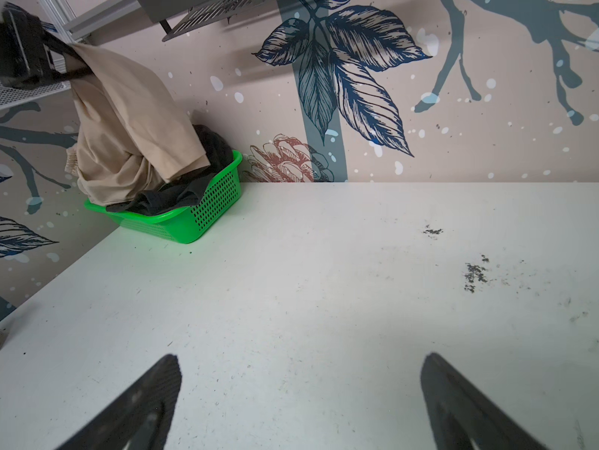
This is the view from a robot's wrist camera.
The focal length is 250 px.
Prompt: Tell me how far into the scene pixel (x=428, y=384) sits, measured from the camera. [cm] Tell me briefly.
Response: About 9.0 cm from the camera.

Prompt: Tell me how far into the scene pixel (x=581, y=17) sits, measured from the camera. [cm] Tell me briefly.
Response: About 31.9 cm from the camera.

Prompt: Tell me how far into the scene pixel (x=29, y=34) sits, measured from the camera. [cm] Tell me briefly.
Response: About 30.8 cm from the camera.

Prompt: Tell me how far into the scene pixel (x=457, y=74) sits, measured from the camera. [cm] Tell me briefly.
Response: About 40.6 cm from the camera.

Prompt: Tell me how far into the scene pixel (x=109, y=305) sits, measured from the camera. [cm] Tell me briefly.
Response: About 46.8 cm from the camera.

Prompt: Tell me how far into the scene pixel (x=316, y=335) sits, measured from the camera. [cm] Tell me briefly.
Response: About 32.8 cm from the camera.

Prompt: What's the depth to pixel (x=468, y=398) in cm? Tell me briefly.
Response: Roughly 7.1 cm from the viewpoint.

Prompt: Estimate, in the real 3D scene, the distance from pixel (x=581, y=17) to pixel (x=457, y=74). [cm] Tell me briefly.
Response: Estimated: 14.0 cm.

